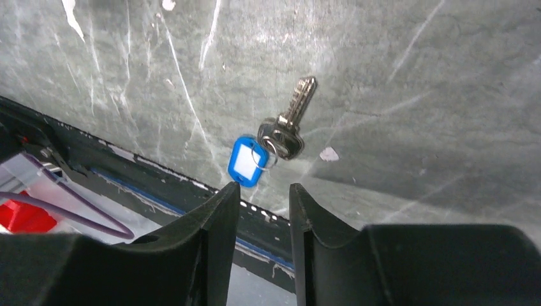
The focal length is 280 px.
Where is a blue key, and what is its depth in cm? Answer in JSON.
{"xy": [243, 170], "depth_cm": 18.3}
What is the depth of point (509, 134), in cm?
9.7
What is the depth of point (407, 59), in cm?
9.7
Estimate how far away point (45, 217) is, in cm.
72.4
